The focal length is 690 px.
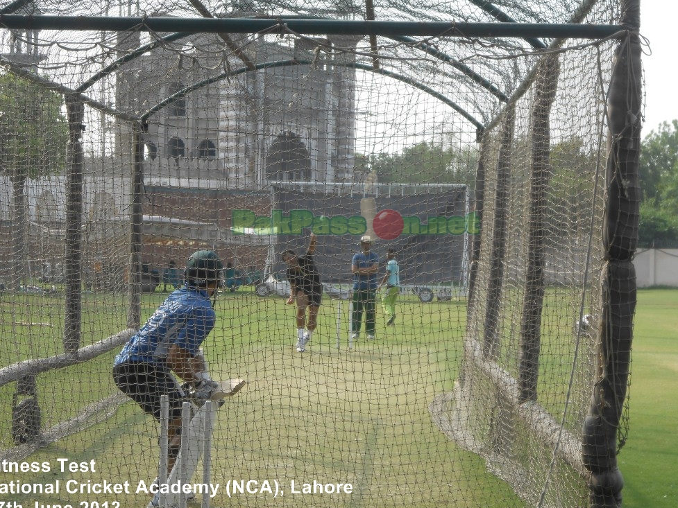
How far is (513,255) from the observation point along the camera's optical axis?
592 cm

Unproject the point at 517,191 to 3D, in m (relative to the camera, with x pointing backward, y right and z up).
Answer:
(-5.73, 1.49, 0.52)

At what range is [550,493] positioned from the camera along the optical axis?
4580mm

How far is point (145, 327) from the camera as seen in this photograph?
4687 millimetres

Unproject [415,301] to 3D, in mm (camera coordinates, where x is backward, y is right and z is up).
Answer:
(-8149, 906, -560)

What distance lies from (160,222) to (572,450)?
15.0 feet

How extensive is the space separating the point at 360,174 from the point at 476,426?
263 cm

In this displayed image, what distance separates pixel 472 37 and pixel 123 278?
5.05 meters

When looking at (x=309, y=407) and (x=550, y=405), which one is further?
(x=309, y=407)

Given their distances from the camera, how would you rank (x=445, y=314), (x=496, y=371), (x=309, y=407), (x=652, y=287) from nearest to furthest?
(x=496, y=371), (x=309, y=407), (x=445, y=314), (x=652, y=287)

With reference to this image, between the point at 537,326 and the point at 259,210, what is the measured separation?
4.37 metres

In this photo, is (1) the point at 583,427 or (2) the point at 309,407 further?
(2) the point at 309,407

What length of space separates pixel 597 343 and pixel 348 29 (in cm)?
239

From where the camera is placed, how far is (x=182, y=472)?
142 inches

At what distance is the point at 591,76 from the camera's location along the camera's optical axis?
168 inches

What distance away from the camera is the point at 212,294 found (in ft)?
15.7

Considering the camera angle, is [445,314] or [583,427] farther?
[445,314]

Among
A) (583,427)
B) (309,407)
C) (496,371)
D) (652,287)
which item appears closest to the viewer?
(583,427)

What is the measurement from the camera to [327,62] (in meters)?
5.26

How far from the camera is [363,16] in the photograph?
5343mm

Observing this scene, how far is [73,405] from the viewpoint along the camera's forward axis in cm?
673

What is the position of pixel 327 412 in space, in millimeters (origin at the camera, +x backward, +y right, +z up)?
(-6841, -118, -1576)

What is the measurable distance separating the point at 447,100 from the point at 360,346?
648 centimetres
